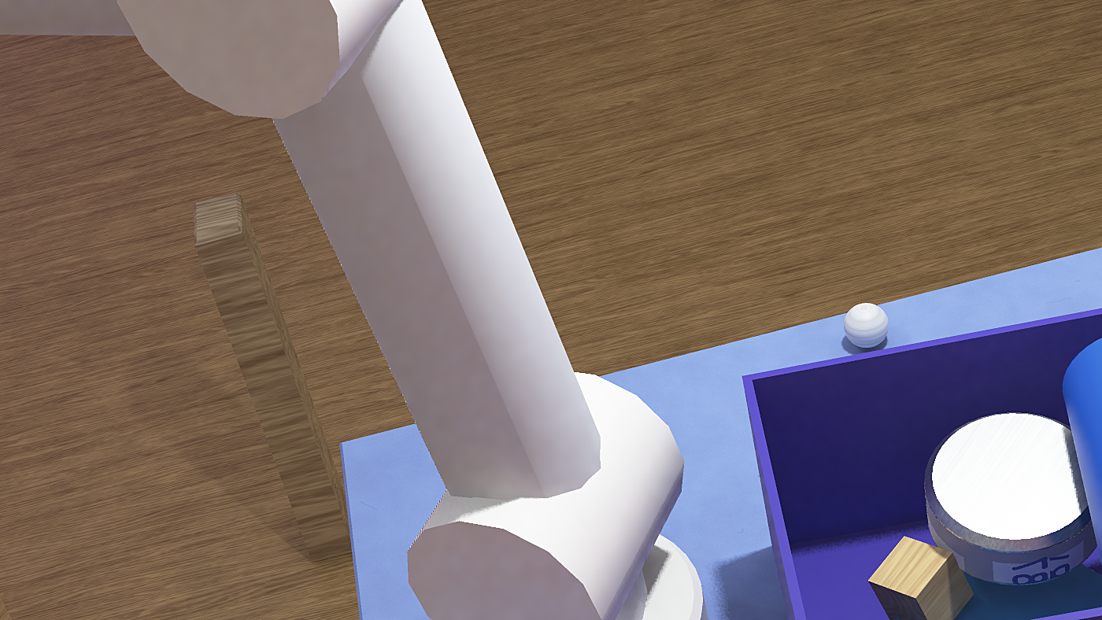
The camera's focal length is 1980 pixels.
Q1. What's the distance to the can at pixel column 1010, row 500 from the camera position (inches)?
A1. 37.0 inches.

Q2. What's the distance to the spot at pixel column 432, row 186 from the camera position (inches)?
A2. 32.9 inches.

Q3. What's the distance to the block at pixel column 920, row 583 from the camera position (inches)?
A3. 37.2 inches.

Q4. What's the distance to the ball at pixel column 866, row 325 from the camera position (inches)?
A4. 46.0 inches.

